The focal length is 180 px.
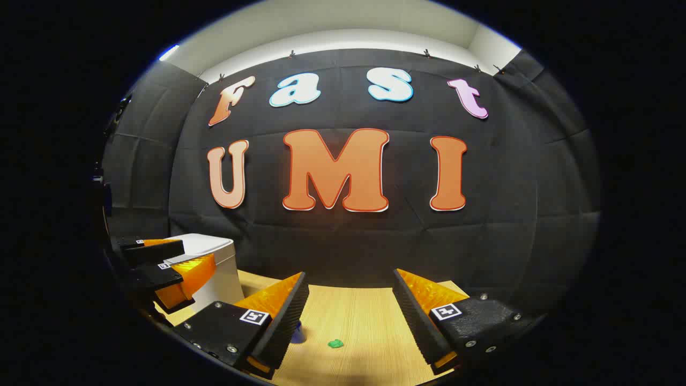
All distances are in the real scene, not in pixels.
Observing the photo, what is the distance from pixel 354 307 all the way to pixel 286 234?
0.41 meters

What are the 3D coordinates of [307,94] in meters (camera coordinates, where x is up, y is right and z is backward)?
(0.486, -0.150, -0.577)

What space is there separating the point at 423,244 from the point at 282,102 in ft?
2.86

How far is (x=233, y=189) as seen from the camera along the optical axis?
60.4 centimetres

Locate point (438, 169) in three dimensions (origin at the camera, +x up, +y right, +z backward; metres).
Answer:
(0.121, 0.353, -0.562)

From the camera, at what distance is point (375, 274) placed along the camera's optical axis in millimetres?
616

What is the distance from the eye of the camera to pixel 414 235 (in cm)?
58.9

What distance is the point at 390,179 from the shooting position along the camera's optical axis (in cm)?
57.7

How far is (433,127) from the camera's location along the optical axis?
1.812ft

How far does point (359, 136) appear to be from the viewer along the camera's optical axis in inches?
22.33

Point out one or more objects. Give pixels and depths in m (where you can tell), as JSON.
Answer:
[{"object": "bin", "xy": [215, 248], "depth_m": 0.342}, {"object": "can", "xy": [298, 333]}, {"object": "small green crumpled paper", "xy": [336, 343]}]

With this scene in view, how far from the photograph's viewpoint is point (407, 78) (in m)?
0.55

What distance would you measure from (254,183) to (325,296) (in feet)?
1.92

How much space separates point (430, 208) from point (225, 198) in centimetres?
83.3

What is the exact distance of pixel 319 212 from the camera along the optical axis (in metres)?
0.60
